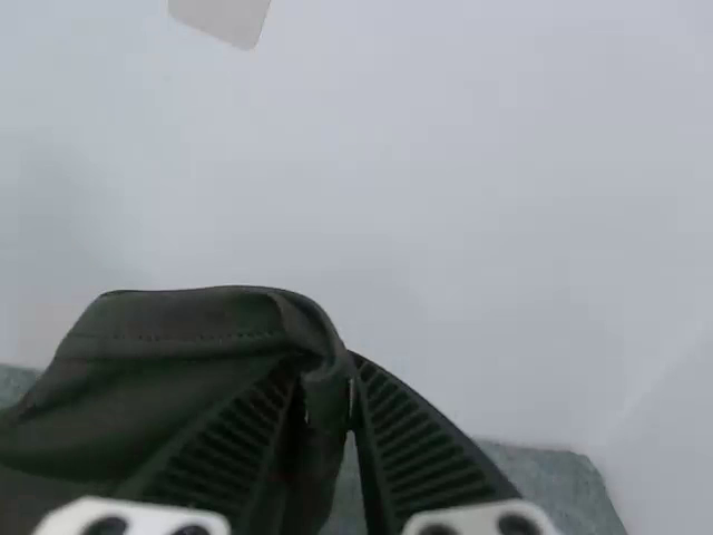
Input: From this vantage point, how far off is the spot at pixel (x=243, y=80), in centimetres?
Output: 35.1 centimetres
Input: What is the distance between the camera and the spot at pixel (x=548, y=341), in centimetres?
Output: 50.9 centimetres
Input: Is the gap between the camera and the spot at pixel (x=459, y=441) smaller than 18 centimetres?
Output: yes
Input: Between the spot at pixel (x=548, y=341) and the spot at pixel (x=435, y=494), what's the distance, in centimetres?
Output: 46.0 centimetres
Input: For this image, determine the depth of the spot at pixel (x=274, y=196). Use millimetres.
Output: 401 millimetres
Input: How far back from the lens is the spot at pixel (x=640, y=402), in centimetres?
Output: 56.0 centimetres
